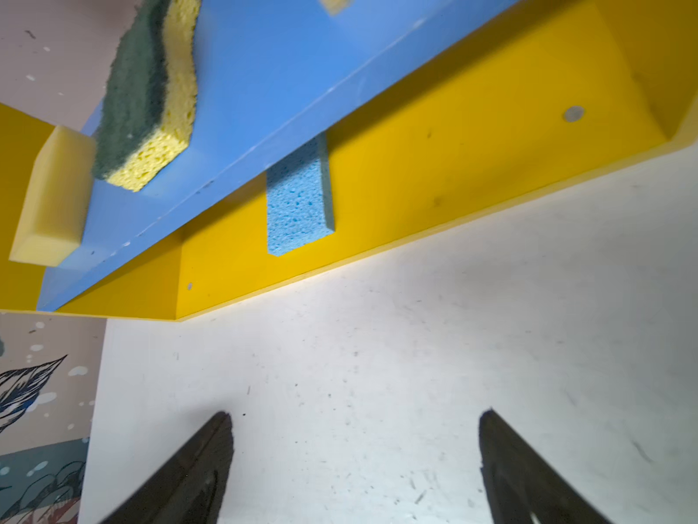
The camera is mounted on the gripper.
Is the distance from the camera to point <102, 136> greater than the distance to point <421, 129>? Answer yes or no. no
what is distance of point <291, 252> to the camera
In meters, please. Answer in a sentence. From where the picture was taken, point <291, 252> is about 0.291 m away.
depth of point <244, 178>
In meters, please. Answer in a sentence. In this image, the depth of point <244, 178> is roughly 0.137 m.
